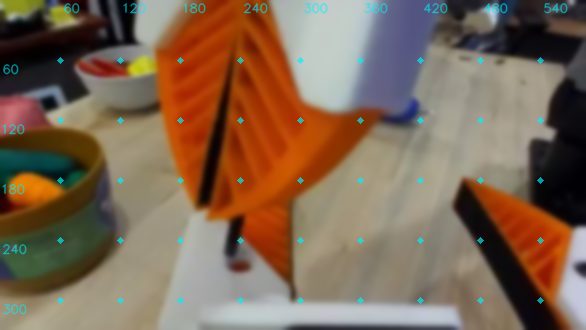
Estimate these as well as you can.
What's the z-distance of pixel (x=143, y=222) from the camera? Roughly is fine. approx. 40 cm
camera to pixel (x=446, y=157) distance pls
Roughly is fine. approx. 51 cm
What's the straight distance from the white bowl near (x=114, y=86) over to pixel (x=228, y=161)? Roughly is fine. approx. 49 cm
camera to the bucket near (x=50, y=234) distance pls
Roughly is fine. approx. 29 cm
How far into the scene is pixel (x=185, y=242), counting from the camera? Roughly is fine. approx. 14 cm
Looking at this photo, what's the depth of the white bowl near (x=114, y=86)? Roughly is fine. approx. 54 cm
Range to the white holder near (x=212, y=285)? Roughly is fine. approx. 10 cm
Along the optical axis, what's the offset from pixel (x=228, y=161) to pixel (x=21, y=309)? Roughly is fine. approx. 18 cm
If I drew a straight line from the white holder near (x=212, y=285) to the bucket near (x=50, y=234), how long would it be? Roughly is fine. approx. 25 cm
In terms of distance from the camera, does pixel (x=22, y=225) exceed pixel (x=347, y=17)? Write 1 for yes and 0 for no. 1
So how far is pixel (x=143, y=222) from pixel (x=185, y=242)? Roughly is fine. approx. 29 cm
